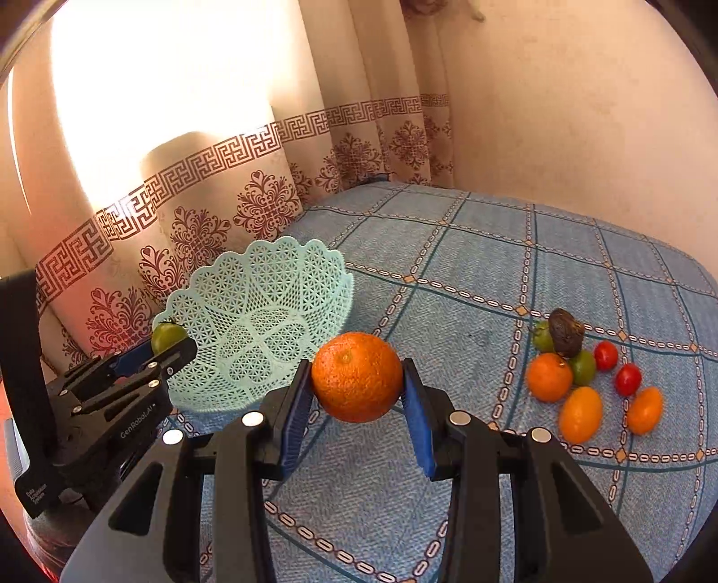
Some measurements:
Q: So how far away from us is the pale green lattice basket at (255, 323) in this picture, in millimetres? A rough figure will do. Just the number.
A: 286
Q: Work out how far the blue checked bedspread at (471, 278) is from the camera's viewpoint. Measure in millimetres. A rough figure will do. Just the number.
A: 285
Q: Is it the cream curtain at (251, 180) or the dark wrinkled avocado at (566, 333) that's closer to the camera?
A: dark wrinkled avocado
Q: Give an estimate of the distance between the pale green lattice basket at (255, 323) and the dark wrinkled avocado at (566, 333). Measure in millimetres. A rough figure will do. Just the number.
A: 293
